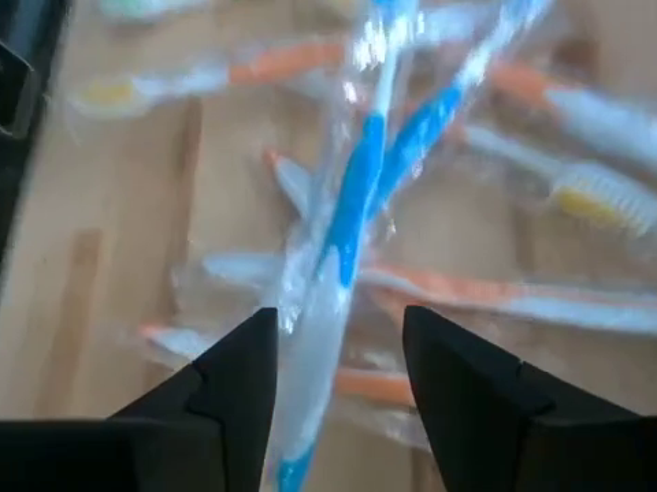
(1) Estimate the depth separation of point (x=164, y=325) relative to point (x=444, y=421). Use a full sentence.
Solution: The front-to-back separation from point (x=444, y=421) back to point (x=164, y=325) is 85 millimetres.
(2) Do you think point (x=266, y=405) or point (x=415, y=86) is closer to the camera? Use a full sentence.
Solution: In this photo, of point (x=266, y=405) and point (x=415, y=86), the one closer to the camera is point (x=266, y=405).
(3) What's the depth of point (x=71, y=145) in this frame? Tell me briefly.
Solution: Point (x=71, y=145) appears at a camera distance of 212 millimetres.
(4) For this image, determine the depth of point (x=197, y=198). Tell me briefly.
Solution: Point (x=197, y=198) sits 186 millimetres from the camera.
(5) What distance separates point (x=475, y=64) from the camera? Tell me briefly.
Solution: Looking through the camera, point (x=475, y=64) is about 166 millimetres away.
